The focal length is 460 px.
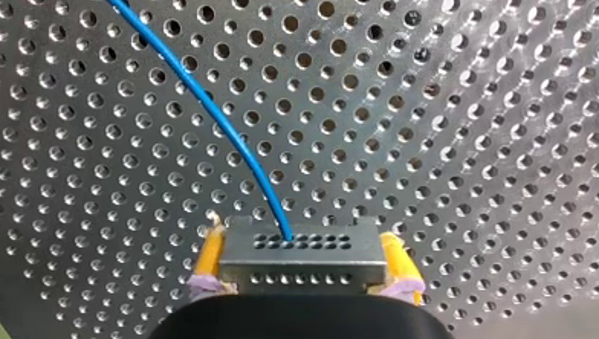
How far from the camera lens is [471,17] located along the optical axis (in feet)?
0.80

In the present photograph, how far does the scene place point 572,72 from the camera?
251 millimetres

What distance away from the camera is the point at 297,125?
0.27m

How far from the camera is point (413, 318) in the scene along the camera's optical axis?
85 mm

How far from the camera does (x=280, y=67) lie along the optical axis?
0.26 meters

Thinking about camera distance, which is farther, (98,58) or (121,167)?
(121,167)

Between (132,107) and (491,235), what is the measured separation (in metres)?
0.23

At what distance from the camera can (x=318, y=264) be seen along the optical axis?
4.34 inches

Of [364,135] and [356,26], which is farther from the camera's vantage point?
[364,135]

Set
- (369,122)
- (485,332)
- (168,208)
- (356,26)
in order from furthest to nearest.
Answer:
(485,332), (168,208), (369,122), (356,26)

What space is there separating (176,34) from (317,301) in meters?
0.20

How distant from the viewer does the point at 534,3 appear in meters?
0.24

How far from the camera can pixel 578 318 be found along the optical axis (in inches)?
12.53

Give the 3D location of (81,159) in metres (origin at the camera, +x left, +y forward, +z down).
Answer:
(0.134, 0.284, -0.006)

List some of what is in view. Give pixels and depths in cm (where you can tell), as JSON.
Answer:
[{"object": "perforated counter", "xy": [466, 135], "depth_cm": 26.7}, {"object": "blue cable", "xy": [210, 104]}]

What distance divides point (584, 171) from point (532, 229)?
0.05 meters

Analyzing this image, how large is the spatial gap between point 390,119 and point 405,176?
37 mm

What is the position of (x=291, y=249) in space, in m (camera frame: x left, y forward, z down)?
(0.002, 0.114, 0.020)
